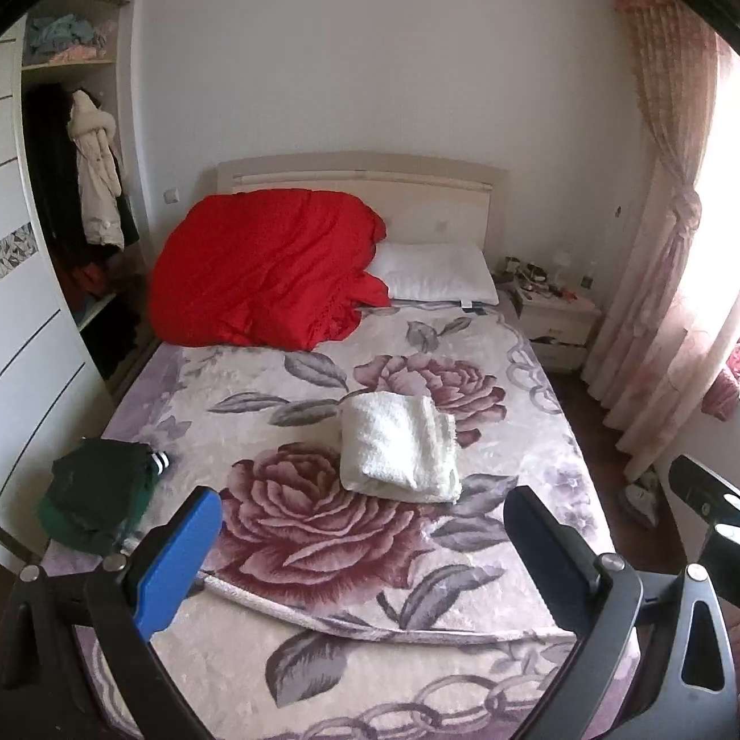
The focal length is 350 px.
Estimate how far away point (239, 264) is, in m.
1.18
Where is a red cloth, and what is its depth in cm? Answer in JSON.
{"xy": [261, 266], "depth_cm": 118.7}
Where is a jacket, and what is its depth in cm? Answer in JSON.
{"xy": [94, 186], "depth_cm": 114.4}
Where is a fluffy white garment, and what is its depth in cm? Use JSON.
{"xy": [401, 448], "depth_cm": 78.8}
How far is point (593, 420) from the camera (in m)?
1.61
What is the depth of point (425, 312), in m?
1.35
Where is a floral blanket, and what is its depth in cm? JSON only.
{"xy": [318, 574], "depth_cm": 63.3}
